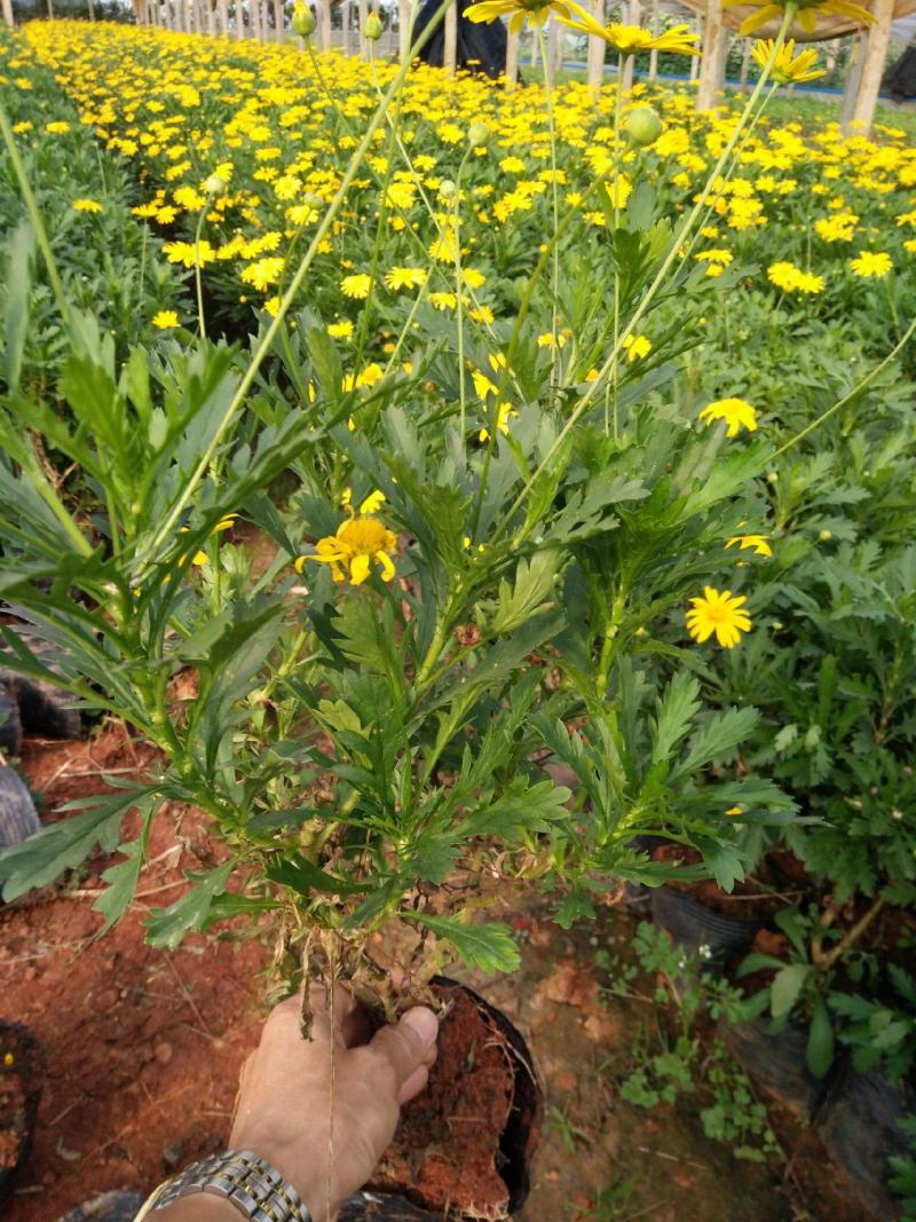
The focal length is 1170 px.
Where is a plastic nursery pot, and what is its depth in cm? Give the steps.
Pixel: (701, 927)
Endpoints: (652, 900), (747, 947)
Size in pixels = √((747 − 652)² + (947 − 900)²) = 106 px
Physical size ≈ 8.6 cm
Depth = focal length × physical size ÷ size in pixels = 1170 × 8.6 ÷ 106 = 94.9 cm
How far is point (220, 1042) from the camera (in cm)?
86.6
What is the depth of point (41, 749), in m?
1.129
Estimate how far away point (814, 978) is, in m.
0.898
